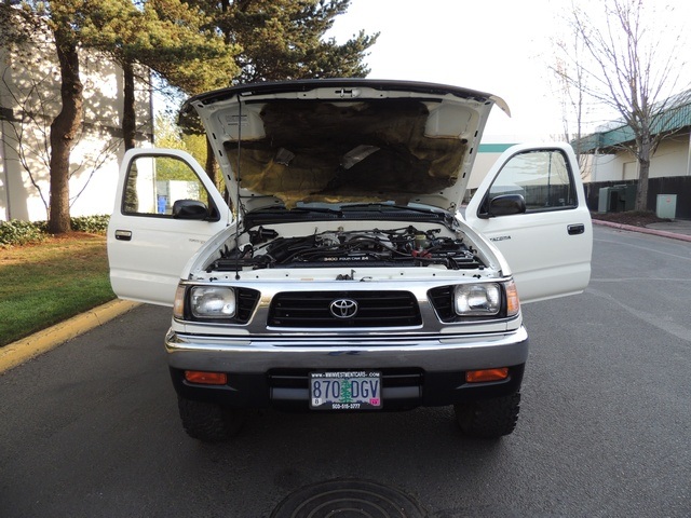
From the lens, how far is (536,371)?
4.20 m

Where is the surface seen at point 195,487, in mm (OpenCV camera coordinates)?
(-776, 1185, 2629)

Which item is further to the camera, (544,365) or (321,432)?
(544,365)

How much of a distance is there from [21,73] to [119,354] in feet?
36.3

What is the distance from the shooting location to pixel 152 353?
191 inches

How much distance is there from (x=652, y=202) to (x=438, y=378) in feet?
79.3

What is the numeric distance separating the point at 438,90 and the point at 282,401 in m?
2.15

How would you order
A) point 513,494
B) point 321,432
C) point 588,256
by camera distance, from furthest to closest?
point 588,256, point 321,432, point 513,494

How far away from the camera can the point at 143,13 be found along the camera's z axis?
32.2ft

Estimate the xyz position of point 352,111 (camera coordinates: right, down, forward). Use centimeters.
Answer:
(5, -108, 372)

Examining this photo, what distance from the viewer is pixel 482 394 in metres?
2.60

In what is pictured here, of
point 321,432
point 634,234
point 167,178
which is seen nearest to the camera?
point 321,432

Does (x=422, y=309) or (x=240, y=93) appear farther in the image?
(x=240, y=93)

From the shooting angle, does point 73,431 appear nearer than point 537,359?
Yes

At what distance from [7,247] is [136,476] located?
9.76 meters

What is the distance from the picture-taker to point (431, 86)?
3207 mm

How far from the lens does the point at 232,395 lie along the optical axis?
8.43 ft

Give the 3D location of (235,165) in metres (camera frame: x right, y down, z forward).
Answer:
(-0.92, -0.78, 4.23)

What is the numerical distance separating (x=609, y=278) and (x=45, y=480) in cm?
809

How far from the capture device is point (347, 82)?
314 cm

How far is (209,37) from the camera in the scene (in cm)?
1216

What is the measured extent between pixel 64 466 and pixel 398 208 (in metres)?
2.99

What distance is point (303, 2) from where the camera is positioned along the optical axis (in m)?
16.3
